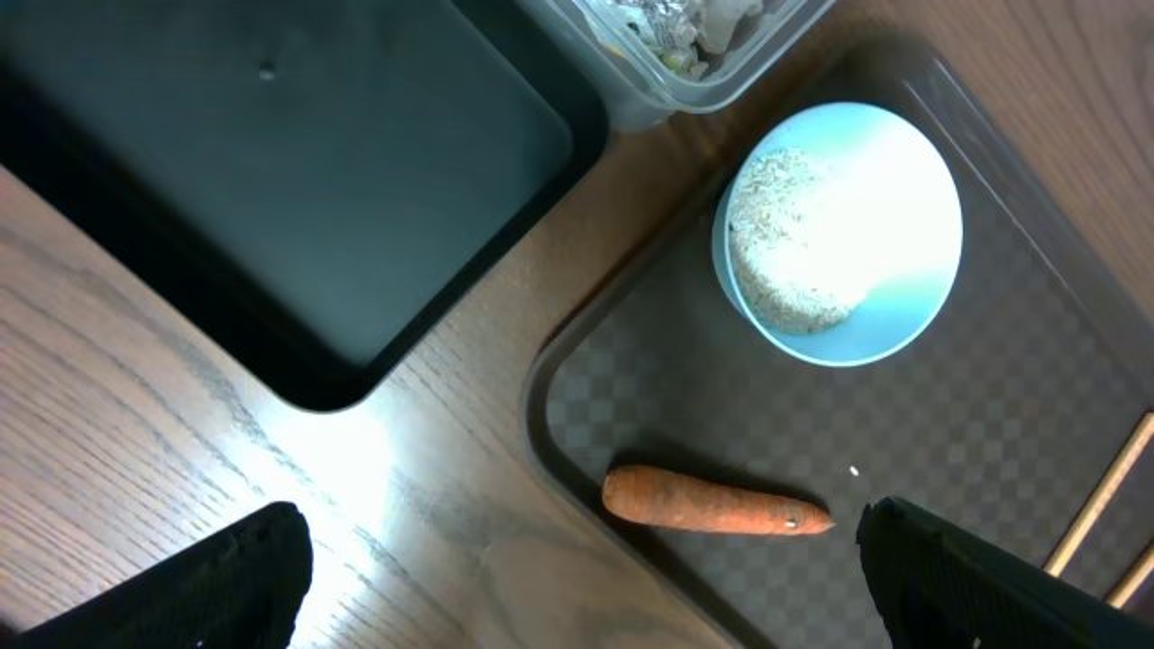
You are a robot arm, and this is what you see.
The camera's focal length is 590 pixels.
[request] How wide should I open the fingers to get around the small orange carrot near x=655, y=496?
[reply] Around 0.02 meters
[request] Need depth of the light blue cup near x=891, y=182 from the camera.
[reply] Around 0.29 meters
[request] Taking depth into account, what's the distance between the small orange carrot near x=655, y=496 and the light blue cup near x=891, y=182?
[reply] Around 0.20 meters
